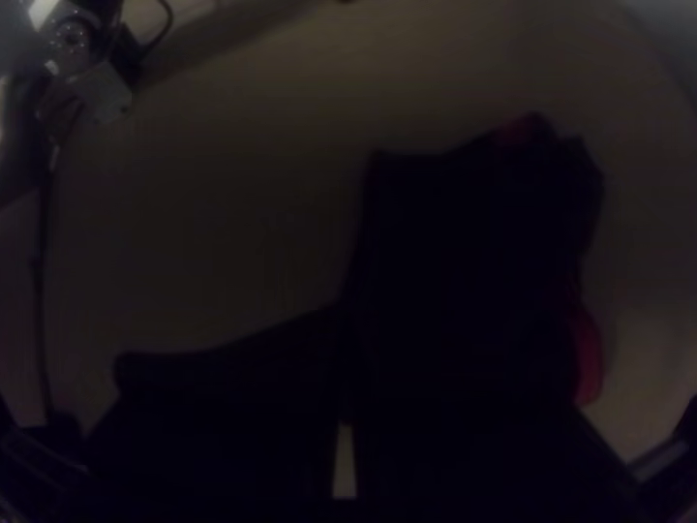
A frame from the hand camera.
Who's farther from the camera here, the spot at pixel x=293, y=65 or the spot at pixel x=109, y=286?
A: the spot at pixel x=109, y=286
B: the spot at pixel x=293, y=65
B
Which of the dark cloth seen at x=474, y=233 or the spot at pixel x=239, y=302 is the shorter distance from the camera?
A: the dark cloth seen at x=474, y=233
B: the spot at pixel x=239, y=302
A
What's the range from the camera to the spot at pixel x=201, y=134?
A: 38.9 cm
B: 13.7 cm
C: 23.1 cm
C
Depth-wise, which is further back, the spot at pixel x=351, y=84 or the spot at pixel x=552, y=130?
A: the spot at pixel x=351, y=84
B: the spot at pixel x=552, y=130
A
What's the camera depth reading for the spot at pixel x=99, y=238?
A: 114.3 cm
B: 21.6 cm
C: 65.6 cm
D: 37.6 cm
B
